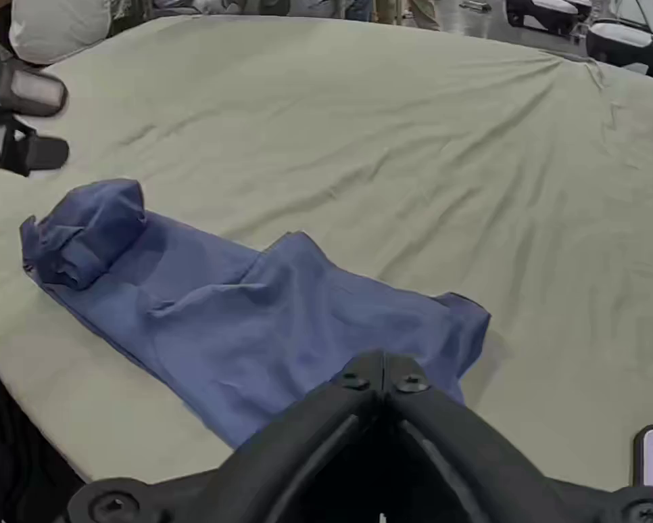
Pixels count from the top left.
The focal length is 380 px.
* **Euclidean distance the surface at [138, 478] to the surface at [371, 220]:** 30.2 centimetres
* **the surface at [562, 203] minus the surface at [150, 436] depth:** 13.6 centimetres
* **spatial distance the surface at [153, 303] to the surface at [562, 203]:** 42.4 centimetres
* **viewer distance to the surface at [528, 109]:** 54.0 centimetres
* **viewer distance to the surface at [138, 478]:** 21.8 centimetres
* **the surface at [420, 391] distance from lens:** 8.9 centimetres
* **the surface at [153, 303] distance from lens:** 29.5 centimetres
* **dist the surface at [420, 391] to the surface at [150, 436]:** 23.0 centimetres
